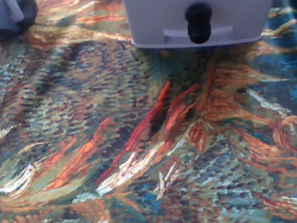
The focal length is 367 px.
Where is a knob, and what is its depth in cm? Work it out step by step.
Pixel: (199, 16)
Edges: (188, 23), (209, 23)
Span in pixels = 209 − 188 = 21 px
Real span ≈ 2.3 cm
Depth = focal length × real span ÷ span in pixels = 367 × 2.3 ÷ 21 = 40.2 cm
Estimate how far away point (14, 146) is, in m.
0.441
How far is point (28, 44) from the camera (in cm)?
48.8
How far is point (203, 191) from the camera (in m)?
0.420
